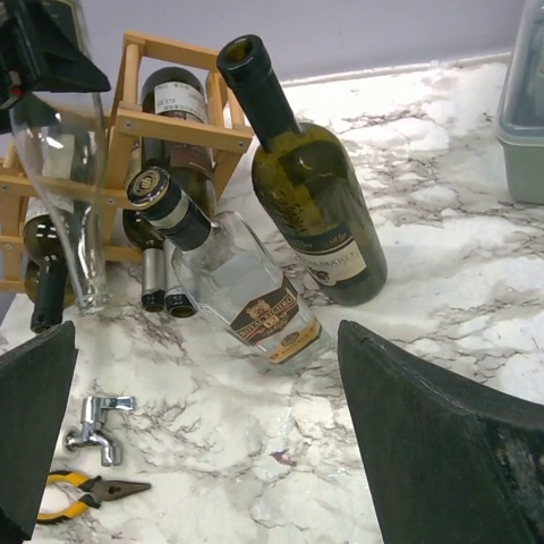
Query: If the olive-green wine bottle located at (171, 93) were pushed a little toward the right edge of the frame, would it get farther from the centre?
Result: no
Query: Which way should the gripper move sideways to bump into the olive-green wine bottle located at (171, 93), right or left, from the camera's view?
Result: left
